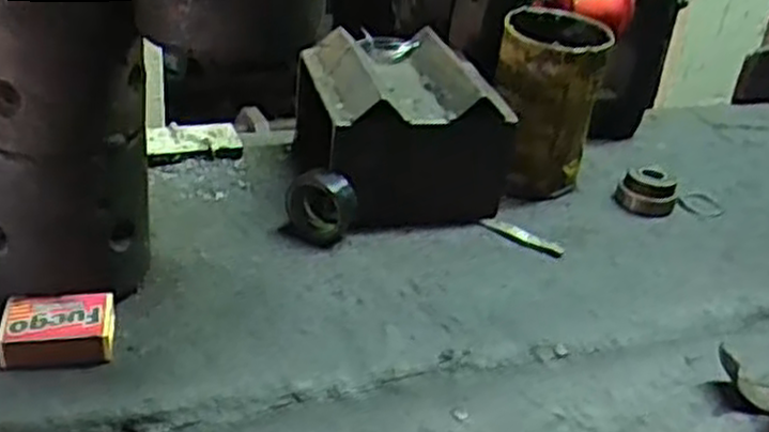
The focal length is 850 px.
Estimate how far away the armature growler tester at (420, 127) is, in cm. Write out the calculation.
Edges: (296, 121), (518, 121)
Real span ≈ 15.1 cm
Span in the image = 518 − 296 = 222 px
Depth = focal length × real span ÷ span in the image = 850 × 15.1 ÷ 222 = 57.8 cm
